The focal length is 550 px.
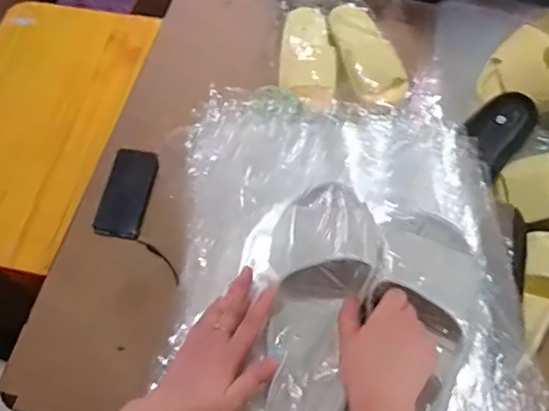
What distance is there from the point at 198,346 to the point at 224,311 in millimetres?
46

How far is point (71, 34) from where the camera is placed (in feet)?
3.793

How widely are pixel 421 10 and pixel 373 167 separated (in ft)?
2.155

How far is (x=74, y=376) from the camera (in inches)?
32.31

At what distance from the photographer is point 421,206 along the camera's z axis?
649 mm

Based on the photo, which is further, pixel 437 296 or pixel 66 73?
pixel 66 73

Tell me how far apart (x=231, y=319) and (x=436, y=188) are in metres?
0.290

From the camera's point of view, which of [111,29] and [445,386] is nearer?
[445,386]

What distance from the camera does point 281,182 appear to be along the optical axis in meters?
0.659

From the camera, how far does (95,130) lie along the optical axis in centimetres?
105.3

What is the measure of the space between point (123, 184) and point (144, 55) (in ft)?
1.112

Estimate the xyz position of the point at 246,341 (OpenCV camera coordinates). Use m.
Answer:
(-0.028, 0.135, 0.541)

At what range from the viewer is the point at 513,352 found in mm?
574

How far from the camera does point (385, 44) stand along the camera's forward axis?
1164mm

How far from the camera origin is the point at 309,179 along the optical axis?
664 mm

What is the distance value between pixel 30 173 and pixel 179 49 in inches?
16.52

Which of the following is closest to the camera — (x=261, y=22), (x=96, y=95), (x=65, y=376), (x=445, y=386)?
(x=445, y=386)

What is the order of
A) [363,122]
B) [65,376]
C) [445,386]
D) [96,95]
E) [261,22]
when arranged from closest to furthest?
[445,386] < [363,122] < [65,376] < [96,95] < [261,22]

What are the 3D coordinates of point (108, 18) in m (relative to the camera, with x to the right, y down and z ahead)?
(-0.353, -0.396, 1.164)

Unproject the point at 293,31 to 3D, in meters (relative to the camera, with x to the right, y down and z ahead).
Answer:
(0.037, -0.344, 1.095)

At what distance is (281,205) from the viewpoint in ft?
2.129

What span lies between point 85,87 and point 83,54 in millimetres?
84

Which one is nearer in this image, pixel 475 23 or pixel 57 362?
pixel 57 362
